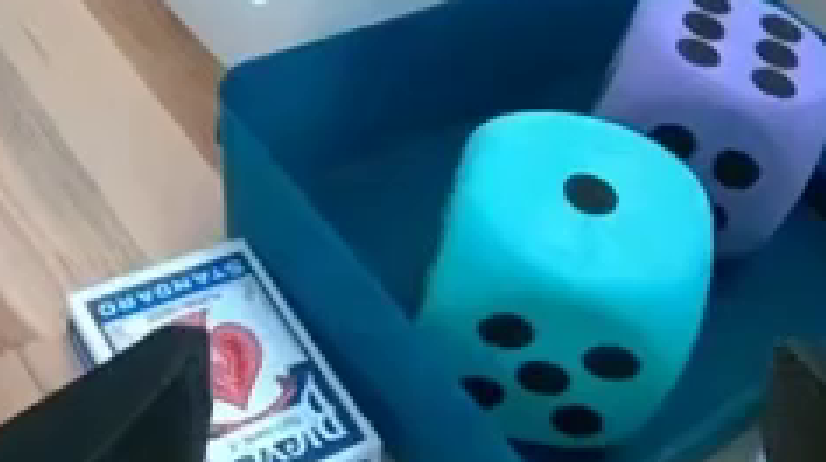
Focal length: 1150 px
Query: Let me know the depth of the cyan die at 565,302.
Result: 0.332 m
Query: Let me know the depth of the blue bin at 355,110.
Result: 0.439 m
Query: Let me know the depth of the purple die at 719,78.
Result: 0.405 m
Query: Not the length, the width: how wide is the cyan die at 565,302?
Result: 0.079 m
